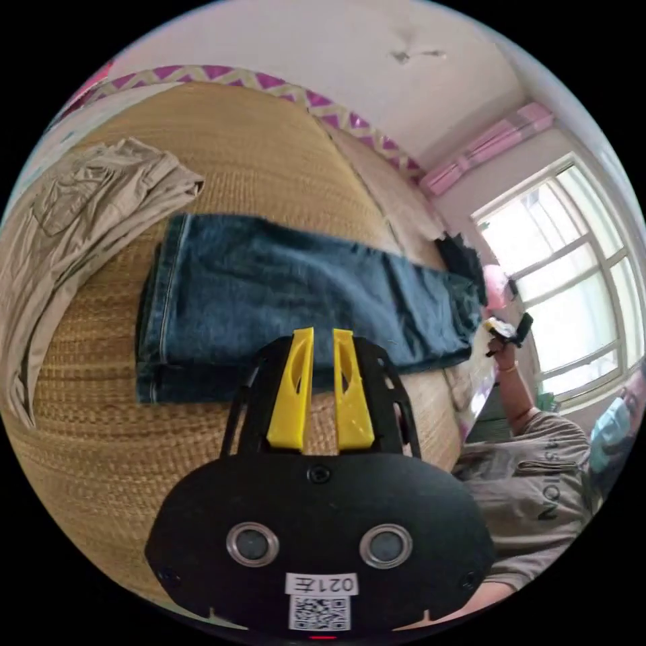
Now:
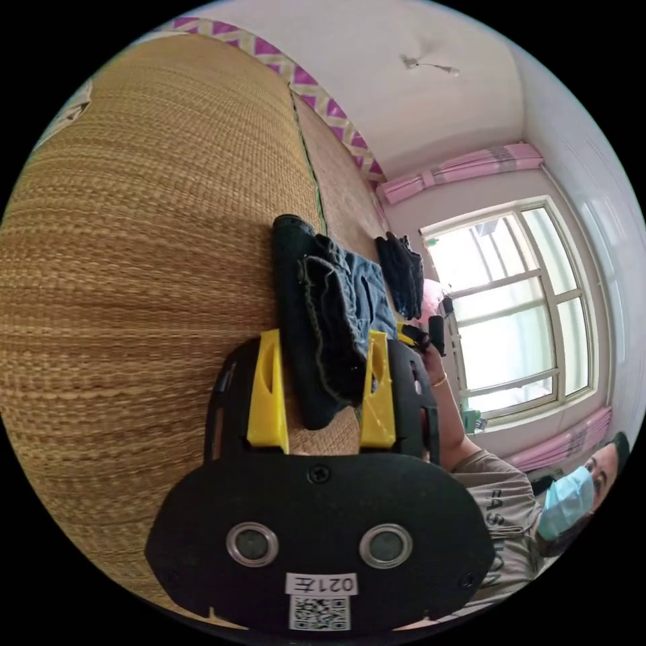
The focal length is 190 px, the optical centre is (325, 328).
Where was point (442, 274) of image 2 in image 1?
[500, 256]
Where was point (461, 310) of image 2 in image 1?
[527, 290]
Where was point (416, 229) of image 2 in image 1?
[466, 217]
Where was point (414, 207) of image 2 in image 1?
[460, 194]
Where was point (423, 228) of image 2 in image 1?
[473, 214]
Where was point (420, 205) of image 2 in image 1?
[464, 191]
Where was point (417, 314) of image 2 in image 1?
[483, 302]
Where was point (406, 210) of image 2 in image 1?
[453, 198]
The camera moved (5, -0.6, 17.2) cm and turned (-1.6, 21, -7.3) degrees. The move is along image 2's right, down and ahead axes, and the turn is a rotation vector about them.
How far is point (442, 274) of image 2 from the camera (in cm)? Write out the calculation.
Same point in image 1: (500, 256)
Lens distortion: too large to triangulate
Depth by eye ~ 215.0 cm
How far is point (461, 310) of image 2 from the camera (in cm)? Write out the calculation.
Same point in image 1: (527, 290)
Lens distortion: too large to triangulate
Depth by eye ~ 204.1 cm
